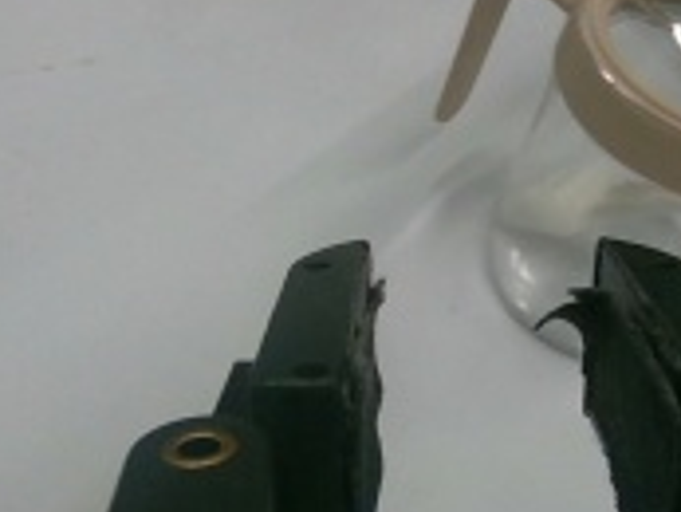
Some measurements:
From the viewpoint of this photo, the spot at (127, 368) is 241 mm away.
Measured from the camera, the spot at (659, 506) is 81 mm away.
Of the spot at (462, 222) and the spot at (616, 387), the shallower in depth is the spot at (616, 387).
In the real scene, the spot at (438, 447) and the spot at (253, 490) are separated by 174 mm, point to point.
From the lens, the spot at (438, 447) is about 237 mm away.
